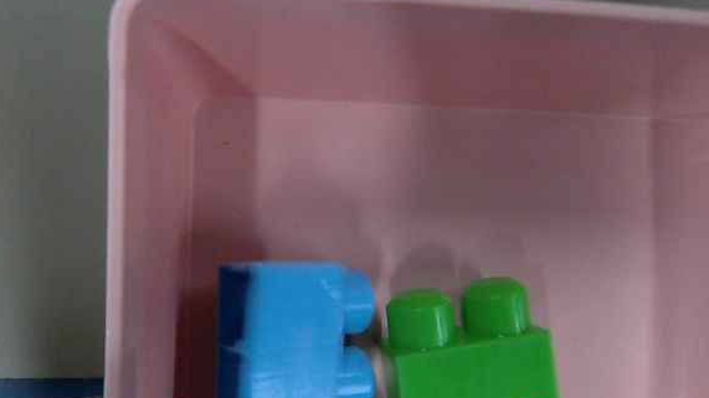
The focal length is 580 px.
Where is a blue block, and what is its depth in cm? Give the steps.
Pixel: (291, 378)
Edge pixels: (217, 383), (373, 385)
Apparent span = sqrt((373 - 217)^2 + (385 - 383)^2) = 156 px
Real span: about 5.8 cm
Depth = focal length * real span / apparent span = 580 * 5.8 / 156 = 21.6 cm
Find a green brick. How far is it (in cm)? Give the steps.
Pixel: (456, 381)
Edge pixels: (385, 375), (551, 348)
Apparent span = sqrt((551 - 385)^2 + (375 - 348)^2) = 168 px
Real span: about 6.6 cm
Depth = focal length * real span / apparent span = 580 * 6.6 / 168 = 22.8 cm
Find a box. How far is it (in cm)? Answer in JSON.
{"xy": [415, 137], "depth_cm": 25.4}
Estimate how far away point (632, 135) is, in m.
0.265
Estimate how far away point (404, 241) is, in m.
0.254
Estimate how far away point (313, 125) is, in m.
0.249
